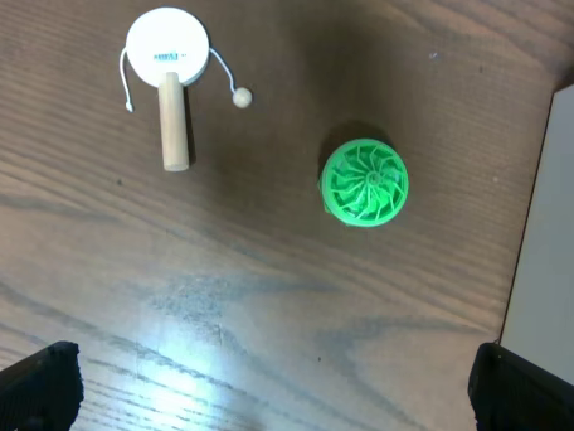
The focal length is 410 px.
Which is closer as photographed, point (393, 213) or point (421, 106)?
point (393, 213)

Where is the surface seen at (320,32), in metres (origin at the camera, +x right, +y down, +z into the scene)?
(0.022, -0.120, 0.269)

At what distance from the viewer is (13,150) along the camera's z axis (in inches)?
9.66

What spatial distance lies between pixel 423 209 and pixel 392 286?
2.13 inches

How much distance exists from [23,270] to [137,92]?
0.429ft

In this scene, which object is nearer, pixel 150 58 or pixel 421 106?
pixel 150 58

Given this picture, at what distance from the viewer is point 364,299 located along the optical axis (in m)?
0.263

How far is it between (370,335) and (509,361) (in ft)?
0.603

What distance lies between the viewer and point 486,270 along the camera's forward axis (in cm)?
27.3

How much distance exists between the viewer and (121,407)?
9.64 inches

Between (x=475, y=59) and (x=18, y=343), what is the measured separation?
0.345 meters

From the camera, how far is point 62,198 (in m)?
0.247

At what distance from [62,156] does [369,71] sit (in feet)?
0.668

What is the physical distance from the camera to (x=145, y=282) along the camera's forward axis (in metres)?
0.250

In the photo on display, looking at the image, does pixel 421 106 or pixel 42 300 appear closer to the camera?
pixel 42 300

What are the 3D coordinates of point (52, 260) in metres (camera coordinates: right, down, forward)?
(-0.145, 0.028, 0.245)

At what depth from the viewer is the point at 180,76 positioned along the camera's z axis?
0.248m

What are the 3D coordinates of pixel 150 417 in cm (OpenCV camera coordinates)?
(-8.4, 12.5, 24.6)

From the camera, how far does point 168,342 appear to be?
0.250 metres

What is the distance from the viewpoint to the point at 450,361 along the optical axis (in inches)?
10.52

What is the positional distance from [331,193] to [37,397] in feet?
0.604
